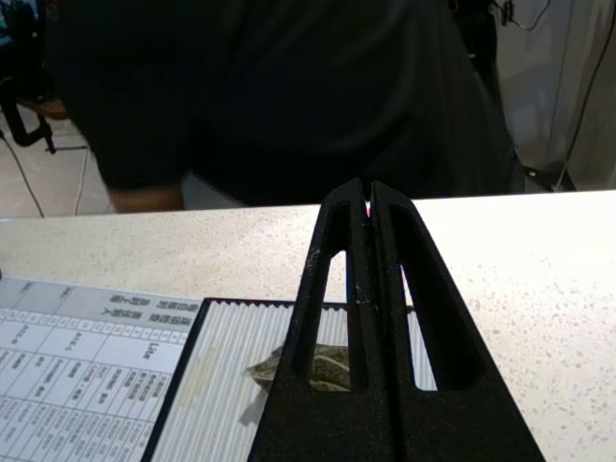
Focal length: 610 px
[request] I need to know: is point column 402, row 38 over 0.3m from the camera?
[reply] yes
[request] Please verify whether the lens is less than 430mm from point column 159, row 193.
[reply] no
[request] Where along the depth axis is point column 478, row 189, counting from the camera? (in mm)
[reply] 779mm
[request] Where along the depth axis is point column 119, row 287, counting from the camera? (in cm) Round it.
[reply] 56cm
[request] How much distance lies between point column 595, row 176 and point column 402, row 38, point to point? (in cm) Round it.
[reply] 128cm
